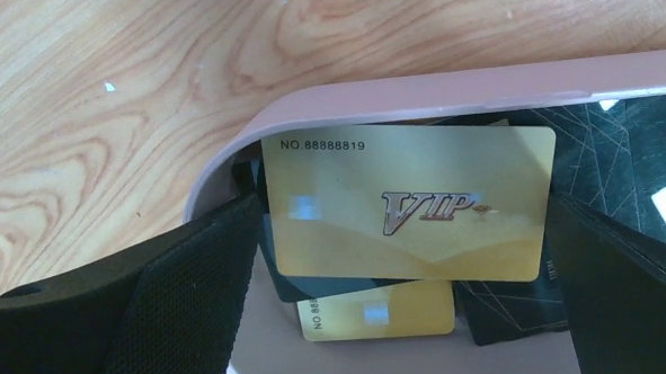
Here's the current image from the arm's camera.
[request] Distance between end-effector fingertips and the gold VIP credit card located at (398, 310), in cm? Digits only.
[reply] 4.7
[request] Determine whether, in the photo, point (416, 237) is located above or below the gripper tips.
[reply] below
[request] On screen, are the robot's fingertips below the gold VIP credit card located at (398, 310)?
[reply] no
